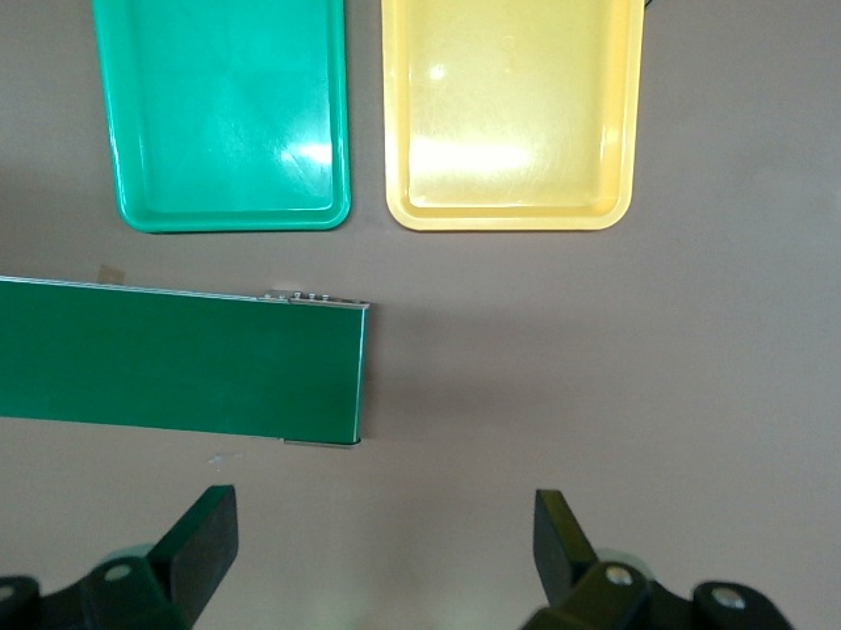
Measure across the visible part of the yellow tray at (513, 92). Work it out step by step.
True span ~ 26.3 cm
Edge pixels: (385, 115), (635, 115)
Apparent span = 635 - 385 = 250 px
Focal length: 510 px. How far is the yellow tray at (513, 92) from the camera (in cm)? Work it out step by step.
Distance = focal length * true span / apparent span = 510 * 26.3 / 250 = 53.7 cm
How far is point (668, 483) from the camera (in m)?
0.637
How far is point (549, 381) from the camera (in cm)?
61.1
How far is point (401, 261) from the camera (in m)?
0.582
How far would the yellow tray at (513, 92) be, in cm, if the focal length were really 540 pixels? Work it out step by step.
Distance = focal length * true span / apparent span = 540 * 26.3 / 250 = 56.8 cm
